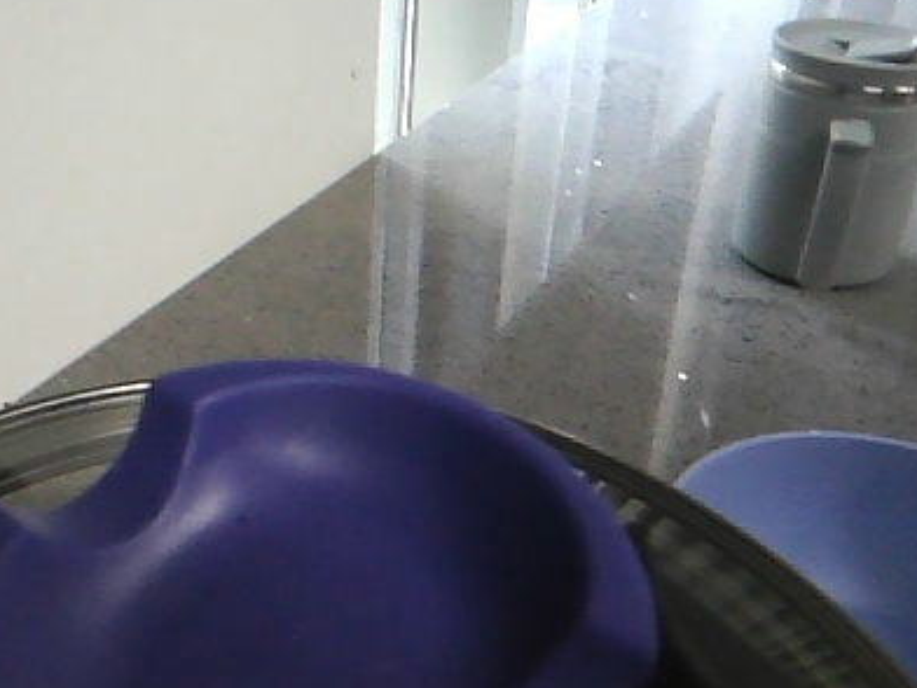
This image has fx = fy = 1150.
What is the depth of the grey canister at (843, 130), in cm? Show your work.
Actual span ≈ 14.6 cm
Endpoints: (811, 285), (867, 22)
Apparent span = √((867 - 811)² + (285 - 22)²) = 269 px
Distance from the camera = focal length · actual span / apparent span = 1150 · 14.6 / 269 = 62.4 cm
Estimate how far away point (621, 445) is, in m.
0.517
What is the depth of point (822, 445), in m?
0.402
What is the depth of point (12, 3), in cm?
46.2
